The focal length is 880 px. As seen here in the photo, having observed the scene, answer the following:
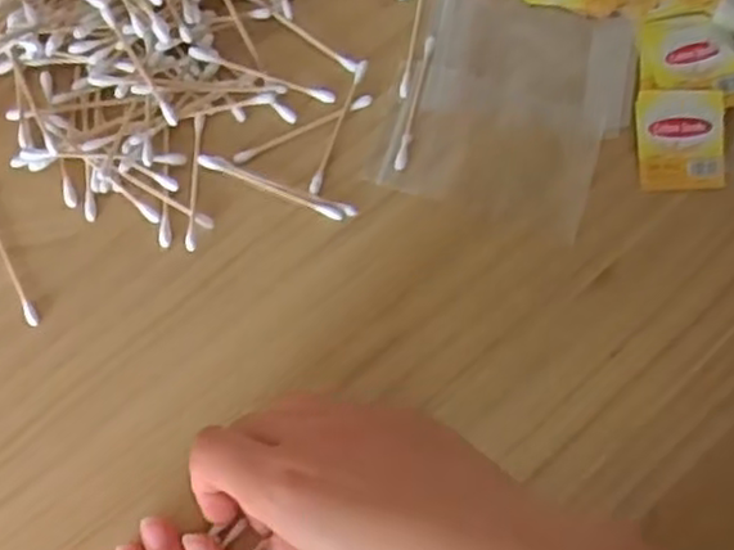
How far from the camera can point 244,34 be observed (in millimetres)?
426

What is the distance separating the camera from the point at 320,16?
43.5 centimetres

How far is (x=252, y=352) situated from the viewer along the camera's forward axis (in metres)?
0.380

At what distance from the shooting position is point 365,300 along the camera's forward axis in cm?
39.0

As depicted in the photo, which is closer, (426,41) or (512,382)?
(512,382)

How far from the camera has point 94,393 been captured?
14.62 inches

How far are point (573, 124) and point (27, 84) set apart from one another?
10.14 inches

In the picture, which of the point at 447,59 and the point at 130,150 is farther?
the point at 447,59

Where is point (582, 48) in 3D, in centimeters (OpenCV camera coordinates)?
(10.6, -11.2, 43.8)

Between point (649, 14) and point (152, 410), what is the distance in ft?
0.998

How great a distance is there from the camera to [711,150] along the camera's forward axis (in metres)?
0.421

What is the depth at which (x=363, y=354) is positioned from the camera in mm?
381

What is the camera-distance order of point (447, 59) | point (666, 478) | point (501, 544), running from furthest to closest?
point (447, 59), point (666, 478), point (501, 544)

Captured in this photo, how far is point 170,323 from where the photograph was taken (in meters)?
0.383

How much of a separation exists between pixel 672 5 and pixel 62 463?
0.360 m

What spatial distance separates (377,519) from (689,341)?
193mm

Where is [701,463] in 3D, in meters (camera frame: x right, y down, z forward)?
(0.141, 0.080, 0.374)

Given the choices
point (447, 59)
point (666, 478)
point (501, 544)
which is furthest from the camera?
point (447, 59)

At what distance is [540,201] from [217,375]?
0.167 m

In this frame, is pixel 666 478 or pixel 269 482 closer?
pixel 269 482

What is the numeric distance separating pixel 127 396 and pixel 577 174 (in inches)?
8.92

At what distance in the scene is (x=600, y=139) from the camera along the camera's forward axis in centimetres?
41.5

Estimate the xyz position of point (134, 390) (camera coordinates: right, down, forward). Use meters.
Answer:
(-0.100, 0.050, 0.373)
